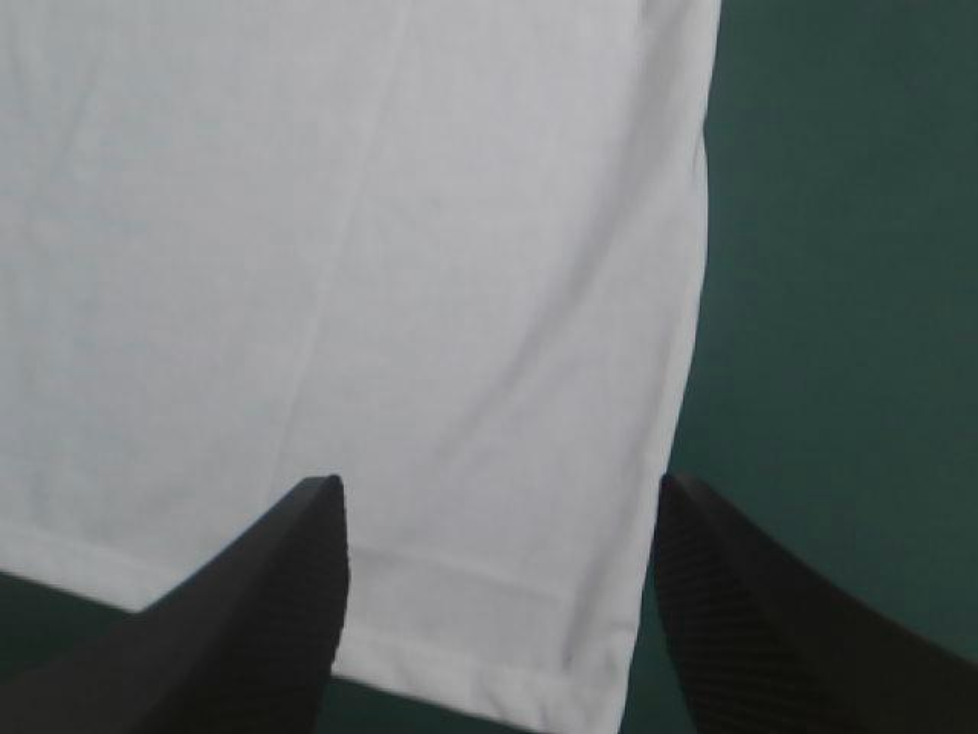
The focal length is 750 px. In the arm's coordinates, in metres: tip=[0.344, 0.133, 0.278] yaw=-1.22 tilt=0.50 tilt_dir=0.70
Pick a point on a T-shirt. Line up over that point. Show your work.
T-shirt: pixel (378, 243)
Spot straight below the gripper: (572, 458)
Gap right in the picture ≈ -0.086 m
Gap up in the picture ≈ 0.091 m
Picture right, in the arm's axes = (cos(yaw), sin(yaw)) = (cos(-1.22), sin(-1.22)) = (0.344, -0.939)
Picture up, in the arm's axes = (-sin(yaw), cos(yaw)) = (0.939, 0.344)
Move = gap right · picture right + gap up · picture up = -0.086 · (0.344, -0.939) + 0.091 · (0.939, 0.344) = (0.056, 0.112) m
Target = tip + move = (0.344, 0.133) + (0.056, 0.112) = (0.400, 0.245) m
Distance to move = √(0.056² + 0.112²) = 0.125 m
Already lined up (within 0.02 m)? 0.125 ≥ 0.02, so no
